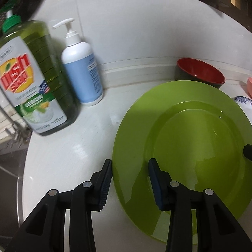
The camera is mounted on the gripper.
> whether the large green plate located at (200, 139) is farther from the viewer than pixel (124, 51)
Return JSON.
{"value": false}
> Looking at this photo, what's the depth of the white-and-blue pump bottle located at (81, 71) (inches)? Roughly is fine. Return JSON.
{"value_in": 7}
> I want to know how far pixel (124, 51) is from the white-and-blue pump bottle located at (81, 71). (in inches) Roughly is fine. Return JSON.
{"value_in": 5}
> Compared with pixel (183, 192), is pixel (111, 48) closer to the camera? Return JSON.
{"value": false}
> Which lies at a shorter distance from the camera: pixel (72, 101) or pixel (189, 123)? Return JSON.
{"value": "pixel (189, 123)"}
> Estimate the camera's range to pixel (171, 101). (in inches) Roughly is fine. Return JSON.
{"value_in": 6}
